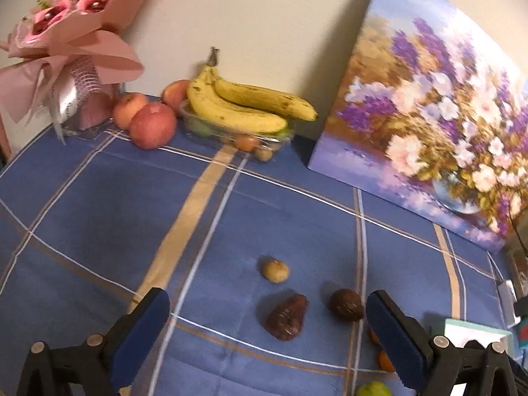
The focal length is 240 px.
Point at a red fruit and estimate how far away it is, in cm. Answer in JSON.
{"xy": [153, 125], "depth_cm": 29.7}
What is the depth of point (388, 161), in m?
0.347
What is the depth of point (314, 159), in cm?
37.2
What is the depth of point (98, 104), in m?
0.288
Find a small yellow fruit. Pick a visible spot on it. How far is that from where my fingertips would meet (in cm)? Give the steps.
Where the fingertips would meet: pixel (264, 281), depth ~ 13.1 cm
Small yellow fruit: pixel (275, 271), depth ~ 23.9 cm
Forward = object depth - fingertip depth = 23.9 - 13.1 = 10.8 cm
Right of the fingertips ~ 1.1 cm
Down from the fingertips ~ 1.8 cm
Distance = sqrt(forward**2 + right**2 + down**2) = sqrt(10.8**2 + 1.1**2 + 1.8**2) = 11.0 cm
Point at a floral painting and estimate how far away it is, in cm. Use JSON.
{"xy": [436, 125], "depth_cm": 28.8}
